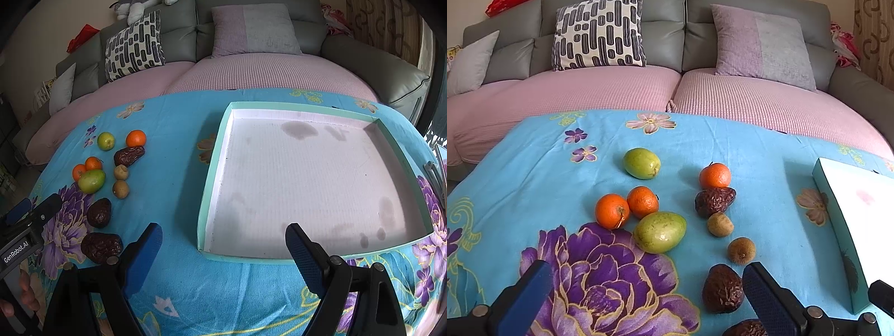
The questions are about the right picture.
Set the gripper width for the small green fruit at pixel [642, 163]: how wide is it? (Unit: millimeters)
It's about 48 mm across.
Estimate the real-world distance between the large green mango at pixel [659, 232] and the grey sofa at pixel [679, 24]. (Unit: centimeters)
It comes to 100.8 cm.
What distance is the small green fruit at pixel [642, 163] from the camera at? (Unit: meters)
It's about 0.277 m away.
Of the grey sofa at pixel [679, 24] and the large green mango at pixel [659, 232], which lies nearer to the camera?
It's the large green mango.
